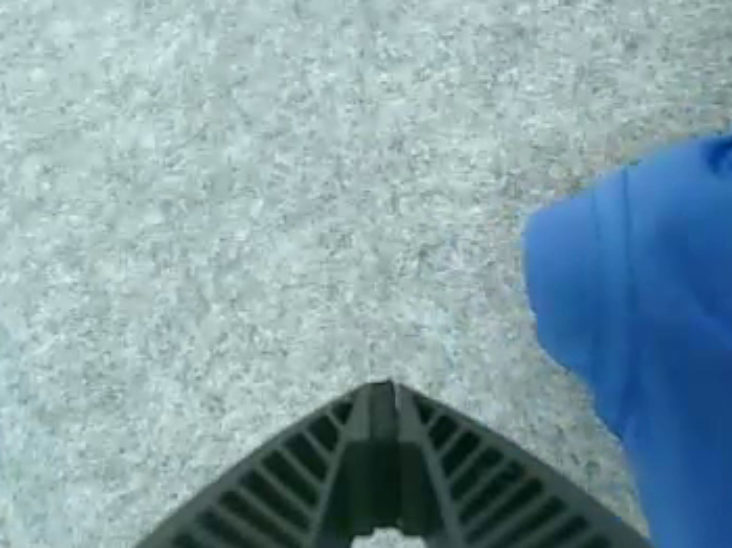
What is the depth value of the point at x=237, y=86, in cm?
Answer:
Approx. 30.0 cm.
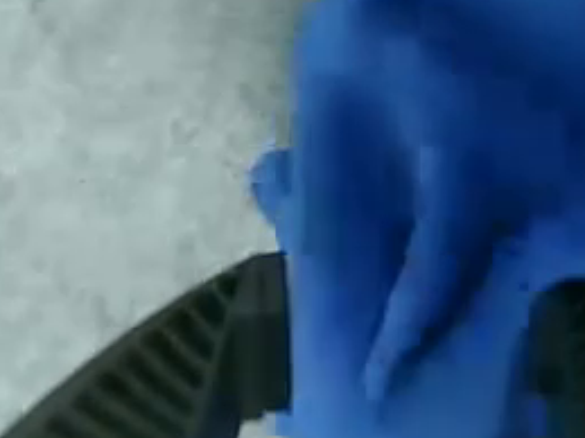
What is the depth value of the point at x=150, y=143, in cm?
Answer:
Approx. 18.2 cm.
